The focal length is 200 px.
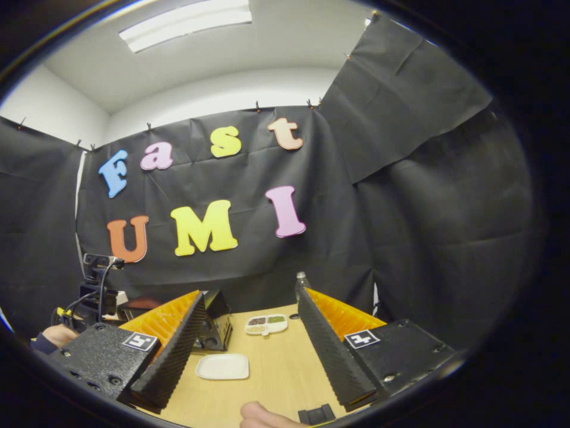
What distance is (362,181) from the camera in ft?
3.227

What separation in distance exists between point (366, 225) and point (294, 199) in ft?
1.456

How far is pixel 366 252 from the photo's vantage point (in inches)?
38.80

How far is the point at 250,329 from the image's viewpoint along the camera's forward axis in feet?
1.860

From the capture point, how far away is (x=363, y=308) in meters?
0.935

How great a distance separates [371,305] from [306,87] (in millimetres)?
2383

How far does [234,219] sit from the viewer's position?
99.3 cm

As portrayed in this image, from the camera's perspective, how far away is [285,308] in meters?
0.748

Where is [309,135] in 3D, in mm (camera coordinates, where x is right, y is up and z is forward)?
(185, 589, 1169)

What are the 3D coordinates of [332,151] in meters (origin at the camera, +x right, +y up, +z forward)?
(0.325, 0.455, 1.157)

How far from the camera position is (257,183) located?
1051 mm

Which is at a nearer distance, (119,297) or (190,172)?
(119,297)

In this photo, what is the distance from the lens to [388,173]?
76.6cm

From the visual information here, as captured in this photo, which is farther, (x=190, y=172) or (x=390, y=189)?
(x=190, y=172)

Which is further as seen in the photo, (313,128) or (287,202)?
(313,128)

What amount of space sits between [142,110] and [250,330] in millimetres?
2557

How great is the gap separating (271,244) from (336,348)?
0.901 m

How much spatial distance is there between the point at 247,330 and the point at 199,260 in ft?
1.679

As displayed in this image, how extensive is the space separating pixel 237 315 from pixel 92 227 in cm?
110.9

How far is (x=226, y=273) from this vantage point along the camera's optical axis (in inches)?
35.38

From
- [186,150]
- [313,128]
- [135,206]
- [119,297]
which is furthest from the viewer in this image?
[313,128]

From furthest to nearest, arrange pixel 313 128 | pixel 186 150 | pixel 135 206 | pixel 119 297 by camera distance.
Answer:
pixel 313 128 > pixel 186 150 > pixel 135 206 > pixel 119 297

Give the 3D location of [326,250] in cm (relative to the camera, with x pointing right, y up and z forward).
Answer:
(23.4, -22.2, 100.9)
